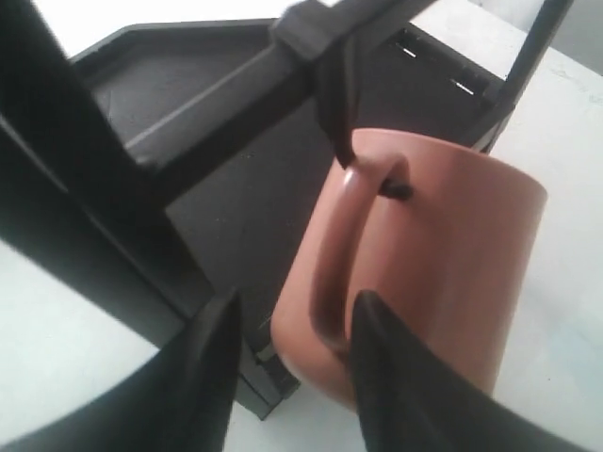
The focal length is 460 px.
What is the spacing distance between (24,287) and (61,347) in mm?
73

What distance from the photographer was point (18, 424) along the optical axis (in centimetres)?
36.4

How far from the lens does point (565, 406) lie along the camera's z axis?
351 millimetres

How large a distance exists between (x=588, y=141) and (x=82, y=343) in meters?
0.515

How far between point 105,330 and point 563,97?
515mm

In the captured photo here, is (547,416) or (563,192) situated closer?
(547,416)

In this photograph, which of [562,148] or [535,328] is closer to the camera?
[535,328]

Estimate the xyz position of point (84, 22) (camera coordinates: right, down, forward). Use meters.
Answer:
(-0.281, -0.242, 0.611)

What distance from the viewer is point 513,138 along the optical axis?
48.1cm

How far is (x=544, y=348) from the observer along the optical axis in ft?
1.224

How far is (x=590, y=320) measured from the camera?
0.383 m

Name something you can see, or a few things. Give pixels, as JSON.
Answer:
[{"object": "rack hook", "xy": [341, 131]}]

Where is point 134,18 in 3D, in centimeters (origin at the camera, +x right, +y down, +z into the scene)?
(-21.6, -24.7, 61.0)

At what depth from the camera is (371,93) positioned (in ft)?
0.992

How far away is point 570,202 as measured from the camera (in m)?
0.439

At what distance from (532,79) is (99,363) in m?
0.521

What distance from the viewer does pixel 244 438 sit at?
35.1cm
